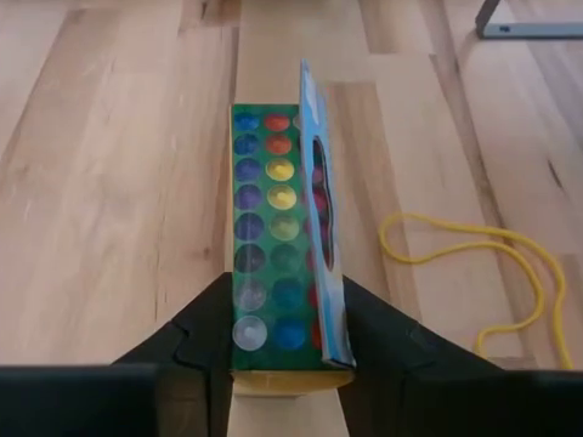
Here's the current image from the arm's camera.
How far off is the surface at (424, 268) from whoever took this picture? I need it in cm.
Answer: 20.1 centimeters
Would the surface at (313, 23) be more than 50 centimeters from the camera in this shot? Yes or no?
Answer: no
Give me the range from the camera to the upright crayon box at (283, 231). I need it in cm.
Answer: 9.2 centimeters
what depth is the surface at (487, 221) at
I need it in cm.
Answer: 21.8 centimeters
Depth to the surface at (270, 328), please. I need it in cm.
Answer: 8.1 centimeters
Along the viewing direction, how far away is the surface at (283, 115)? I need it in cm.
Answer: 10.7 centimeters
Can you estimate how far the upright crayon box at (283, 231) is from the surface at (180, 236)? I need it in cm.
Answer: 12.3 centimeters
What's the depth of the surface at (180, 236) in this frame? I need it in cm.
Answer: 20.1 centimeters
